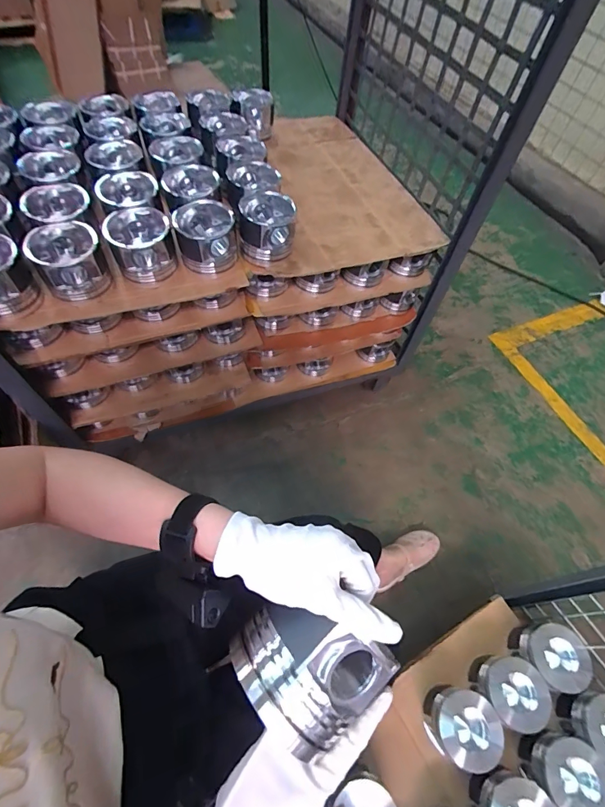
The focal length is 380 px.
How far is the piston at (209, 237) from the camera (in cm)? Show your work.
Edge pixels: (205, 199), (205, 274)
Real span ≈ 14.9 cm
Span in the image = 274 - 199 = 75 px
Distance = focal length · real span / span in the image = 380 · 14.9 / 75 = 75.5 cm
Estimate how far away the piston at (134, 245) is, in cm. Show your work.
Edge pixels: (138, 207), (139, 283)
Real span ≈ 14.7 cm
Span in the image = √((139 - 138)² + (283 - 207)²) = 76 px
Distance = focal length · real span / span in the image = 380 · 14.7 / 76 = 73.5 cm
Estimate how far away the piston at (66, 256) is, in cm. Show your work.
Edge pixels: (25, 256), (104, 256)
Real span ≈ 14.4 cm
Span in the image = 104 - 25 = 79 px
Distance = focal length · real span / span in the image = 380 · 14.4 / 79 = 69.3 cm
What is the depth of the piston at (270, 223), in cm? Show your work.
Edge pixels: (266, 191), (266, 265)
Real span ≈ 15.5 cm
Span in the image = 265 - 191 = 74 px
Distance = focal length · real span / span in the image = 380 · 15.5 / 74 = 79.6 cm
